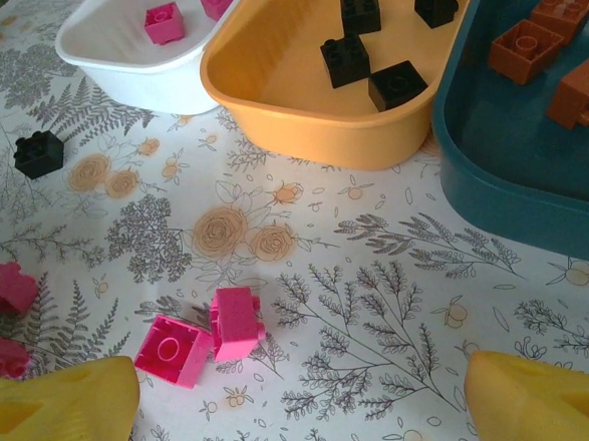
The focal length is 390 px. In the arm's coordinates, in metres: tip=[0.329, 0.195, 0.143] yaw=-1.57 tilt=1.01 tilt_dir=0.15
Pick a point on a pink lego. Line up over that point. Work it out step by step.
Pink lego: at (164, 20)
Where the gripper would land: (356, 421)
Gap right in the image ~ -0.152 m
Gap up in the image ~ 0.352 m
Image right, in the arm's axes = (cos(yaw), sin(yaw)) = (cos(-1.57), sin(-1.57)) = (0.001, -1.000)
Image up, in the arm's axes = (-sin(yaw), cos(yaw)) = (1.000, 0.001)
Move = gap right * image right + gap up * image up = -0.152 * (0.001, -1.000) + 0.352 * (1.000, 0.001) = (0.352, 0.152) m
Target = tip + move = (0.329, 0.195) + (0.352, 0.152) = (0.681, 0.347) m
Length of the move = sqrt(0.352**2 + 0.152**2) = 0.383 m
Lined up before moving (within 0.02 m)? 0.383 >= 0.02, so no
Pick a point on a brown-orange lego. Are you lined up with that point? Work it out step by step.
Brown-orange lego: at (529, 47)
Where the gripper would land: (356, 421)
Gap right in the image ~ 0.142 m
Gap up in the image ~ 0.223 m
Image right, in the arm's axes = (cos(yaw), sin(yaw)) = (cos(-1.57), sin(-1.57)) = (0.001, -1.000)
Image up, in the arm's axes = (-sin(yaw), cos(yaw)) = (1.000, 0.001)
Move = gap right * image right + gap up * image up = 0.142 * (0.001, -1.000) + 0.223 * (1.000, 0.001) = (0.223, -0.142) m
Target = tip + move = (0.329, 0.195) + (0.223, -0.142) = (0.552, 0.053) m
Length of the move = sqrt(0.223**2 + (-0.142)**2) = 0.264 m
Lined up (within 0.02 m)? 0.264 >= 0.02, so no
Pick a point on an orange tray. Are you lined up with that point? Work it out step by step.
Orange tray: at (264, 70)
Where the gripper would land: (356, 421)
Gap right in the image ~ -0.050 m
Gap up in the image ~ 0.261 m
Image right, in the arm's axes = (cos(yaw), sin(yaw)) = (cos(-1.57), sin(-1.57)) = (0.001, -1.000)
Image up, in the arm's axes = (-sin(yaw), cos(yaw)) = (1.000, 0.001)
Move = gap right * image right + gap up * image up = -0.050 * (0.001, -1.000) + 0.261 * (1.000, 0.001) = (0.261, 0.050) m
Target = tip + move = (0.329, 0.195) + (0.261, 0.050) = (0.590, 0.245) m
Length of the move = sqrt(0.261**2 + 0.050**2) = 0.266 m
Lined up (within 0.02 m)? 0.266 >= 0.02, so no
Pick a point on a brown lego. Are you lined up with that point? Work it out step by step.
Brown lego: at (585, 92)
Where the gripper would land: (356, 421)
Gap right in the image ~ 0.149 m
Gap up in the image ~ 0.160 m
Image right, in the arm's axes = (cos(yaw), sin(yaw)) = (cos(-1.57), sin(-1.57)) = (0.001, -1.000)
Image up, in the arm's axes = (-sin(yaw), cos(yaw)) = (1.000, 0.001)
Move = gap right * image right + gap up * image up = 0.149 * (0.001, -1.000) + 0.160 * (1.000, 0.001) = (0.160, -0.149) m
Target = tip + move = (0.329, 0.195) + (0.160, -0.149) = (0.489, 0.046) m
Length of the move = sqrt(0.160**2 + (-0.149)**2) = 0.219 m
Lined up (within 0.02 m)? 0.219 >= 0.02, so no
